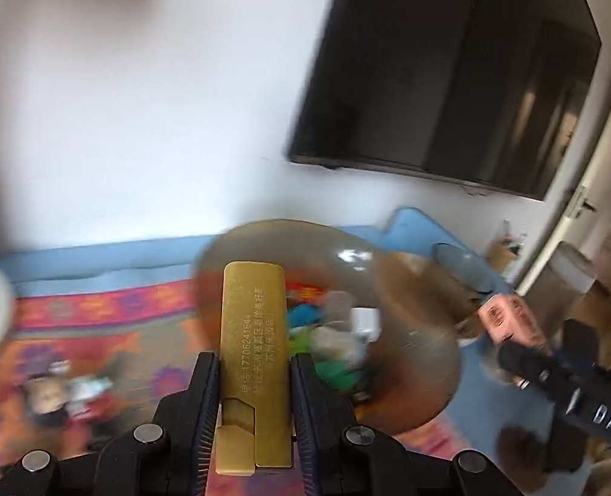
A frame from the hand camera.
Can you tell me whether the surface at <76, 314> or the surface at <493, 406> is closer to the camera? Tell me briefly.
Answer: It's the surface at <76, 314>.
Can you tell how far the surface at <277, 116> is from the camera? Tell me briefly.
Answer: Maybe 44.8 centimetres.
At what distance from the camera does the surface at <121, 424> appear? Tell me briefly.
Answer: About 23.4 centimetres.
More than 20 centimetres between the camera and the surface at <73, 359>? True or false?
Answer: true
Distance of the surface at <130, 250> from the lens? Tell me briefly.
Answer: Somewhere near 41.3 centimetres.
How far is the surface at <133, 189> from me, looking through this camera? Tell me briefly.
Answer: About 39.5 centimetres from the camera.
